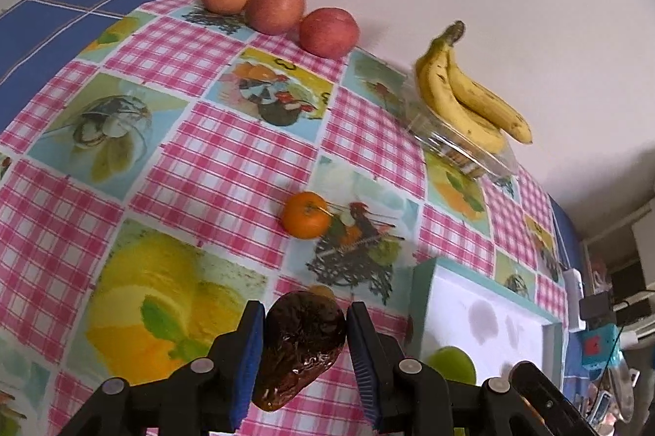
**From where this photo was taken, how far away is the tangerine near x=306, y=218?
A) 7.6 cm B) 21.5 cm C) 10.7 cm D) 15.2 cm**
B) 21.5 cm

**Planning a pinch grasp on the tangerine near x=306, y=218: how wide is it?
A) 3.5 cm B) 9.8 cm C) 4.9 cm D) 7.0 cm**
A) 3.5 cm

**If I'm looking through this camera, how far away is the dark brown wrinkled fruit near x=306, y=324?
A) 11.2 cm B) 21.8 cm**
A) 11.2 cm

